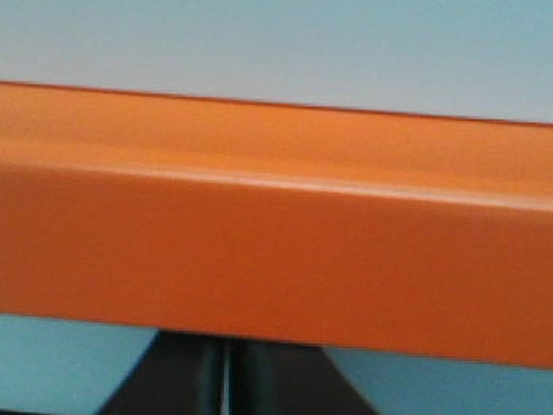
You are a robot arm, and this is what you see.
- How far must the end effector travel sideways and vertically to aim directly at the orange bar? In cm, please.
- right by 3.4 cm, up by 2.9 cm
